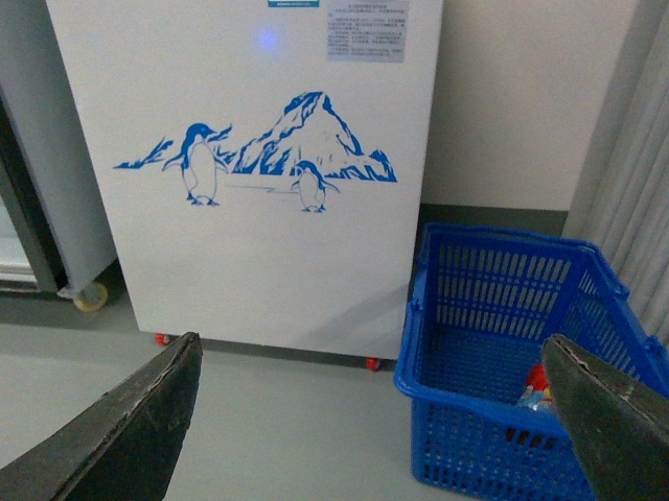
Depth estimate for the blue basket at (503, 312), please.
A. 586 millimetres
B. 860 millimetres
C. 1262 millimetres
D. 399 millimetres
B
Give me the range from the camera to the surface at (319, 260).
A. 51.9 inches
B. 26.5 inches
B
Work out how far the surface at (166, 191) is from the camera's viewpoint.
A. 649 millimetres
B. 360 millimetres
A
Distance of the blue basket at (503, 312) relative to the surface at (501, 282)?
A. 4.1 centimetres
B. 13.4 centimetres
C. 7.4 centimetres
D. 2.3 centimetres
C
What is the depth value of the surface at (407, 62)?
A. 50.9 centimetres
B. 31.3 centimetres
A
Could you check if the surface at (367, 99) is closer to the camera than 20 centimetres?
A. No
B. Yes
A
